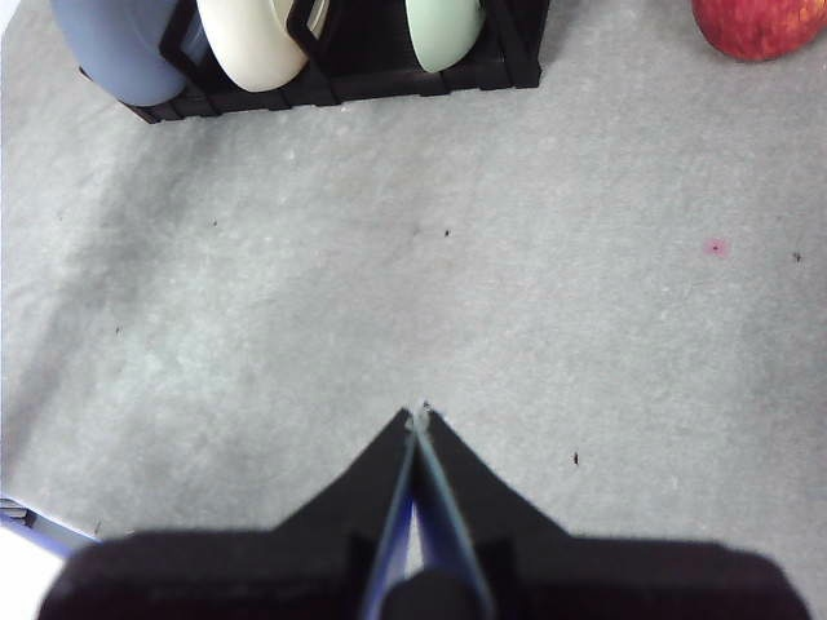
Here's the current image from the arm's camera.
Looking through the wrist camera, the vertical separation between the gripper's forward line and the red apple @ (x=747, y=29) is 0.098 m up.
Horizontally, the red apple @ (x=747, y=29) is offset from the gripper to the right.
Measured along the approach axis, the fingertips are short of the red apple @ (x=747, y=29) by 0.232 m.
